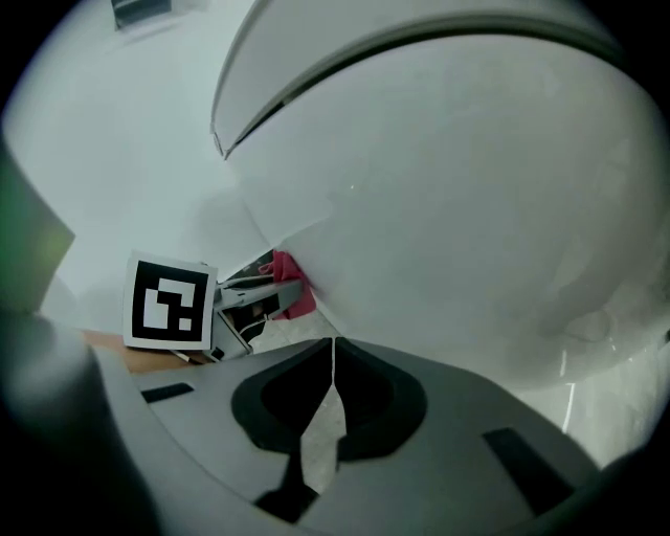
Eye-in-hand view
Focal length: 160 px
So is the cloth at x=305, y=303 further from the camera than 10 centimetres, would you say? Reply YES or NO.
YES
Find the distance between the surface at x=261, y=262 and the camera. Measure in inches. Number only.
22.8
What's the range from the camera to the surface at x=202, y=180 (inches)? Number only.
13.1
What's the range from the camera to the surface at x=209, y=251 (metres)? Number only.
0.431
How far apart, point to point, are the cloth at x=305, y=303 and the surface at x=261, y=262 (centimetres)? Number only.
42.3
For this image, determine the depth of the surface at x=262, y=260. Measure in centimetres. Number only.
57.7
